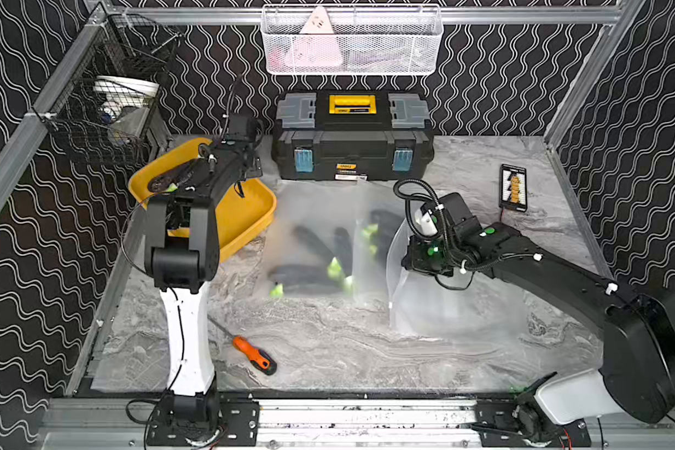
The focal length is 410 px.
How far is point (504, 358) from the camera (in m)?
0.840
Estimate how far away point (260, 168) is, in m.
0.993
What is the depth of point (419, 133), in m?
0.996
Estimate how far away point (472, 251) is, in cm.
63.3
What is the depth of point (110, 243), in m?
0.997
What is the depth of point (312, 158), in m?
1.024
